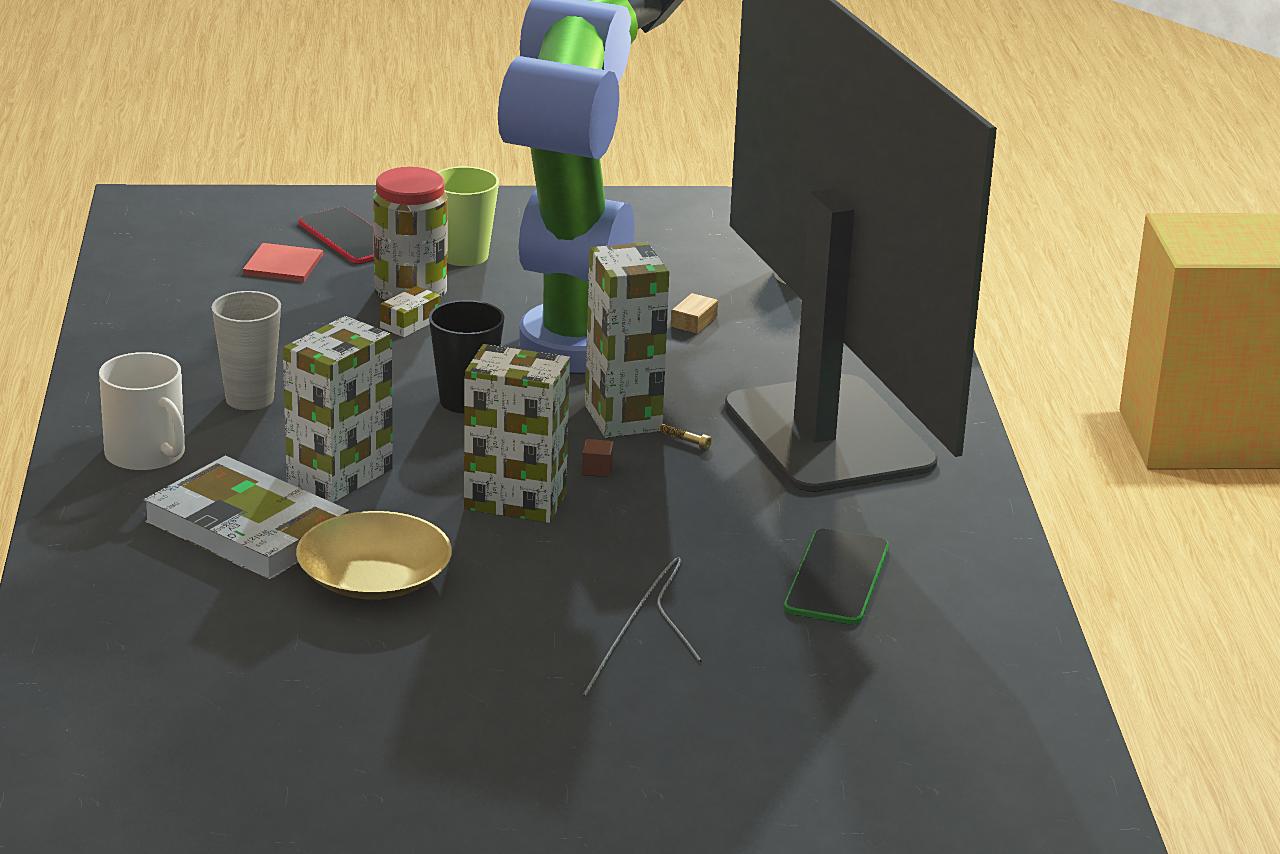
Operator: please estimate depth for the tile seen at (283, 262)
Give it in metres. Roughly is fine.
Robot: 3.3
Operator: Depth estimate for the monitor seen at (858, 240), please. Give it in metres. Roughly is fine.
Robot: 2.9
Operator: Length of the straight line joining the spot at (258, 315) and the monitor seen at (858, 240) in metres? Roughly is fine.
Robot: 0.7
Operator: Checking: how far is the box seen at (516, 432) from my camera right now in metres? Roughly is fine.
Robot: 2.8
